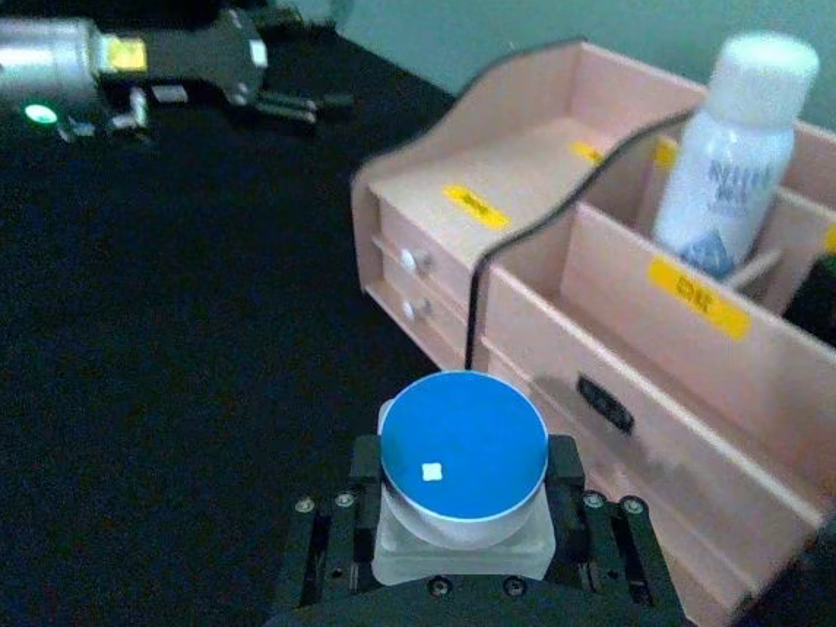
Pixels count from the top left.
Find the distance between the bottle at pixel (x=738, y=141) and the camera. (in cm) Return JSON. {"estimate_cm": 23}
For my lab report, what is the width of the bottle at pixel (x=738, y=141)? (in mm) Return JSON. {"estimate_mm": 42}
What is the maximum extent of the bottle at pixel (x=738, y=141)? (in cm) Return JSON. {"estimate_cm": 10}
